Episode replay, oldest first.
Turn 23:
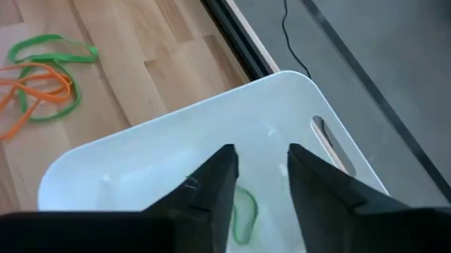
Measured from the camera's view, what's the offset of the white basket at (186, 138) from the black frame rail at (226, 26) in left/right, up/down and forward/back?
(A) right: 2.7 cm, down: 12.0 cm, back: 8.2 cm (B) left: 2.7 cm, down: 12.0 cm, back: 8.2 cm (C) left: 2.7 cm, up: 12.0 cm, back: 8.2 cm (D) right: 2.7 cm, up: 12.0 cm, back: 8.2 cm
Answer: B
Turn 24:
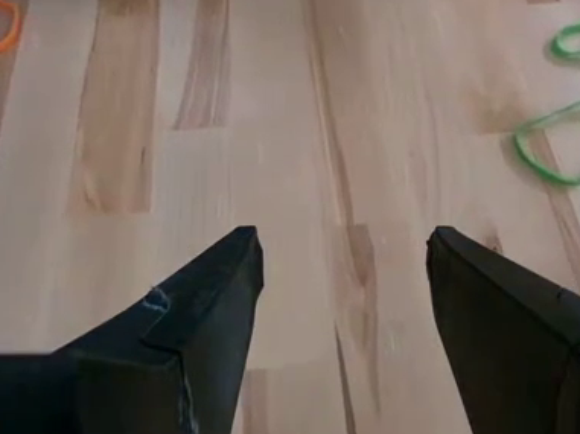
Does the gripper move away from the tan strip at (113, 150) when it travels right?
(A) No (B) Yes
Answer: B
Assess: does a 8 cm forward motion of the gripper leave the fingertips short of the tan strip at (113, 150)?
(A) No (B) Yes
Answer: B
